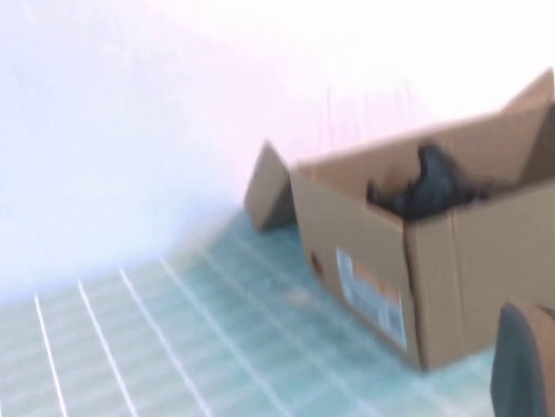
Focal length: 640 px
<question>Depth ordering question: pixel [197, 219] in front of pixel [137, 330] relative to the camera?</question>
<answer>no</answer>
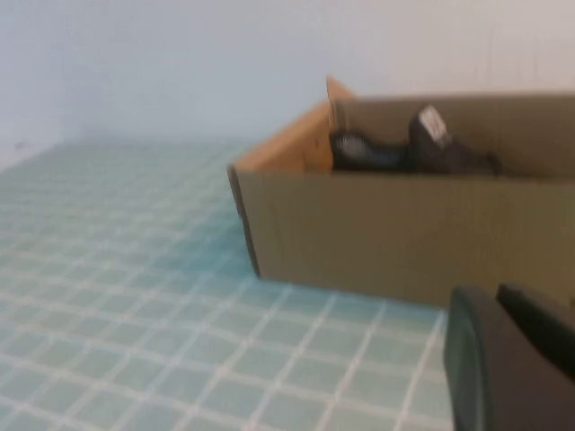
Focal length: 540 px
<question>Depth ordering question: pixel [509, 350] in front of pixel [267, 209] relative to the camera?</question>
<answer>yes</answer>
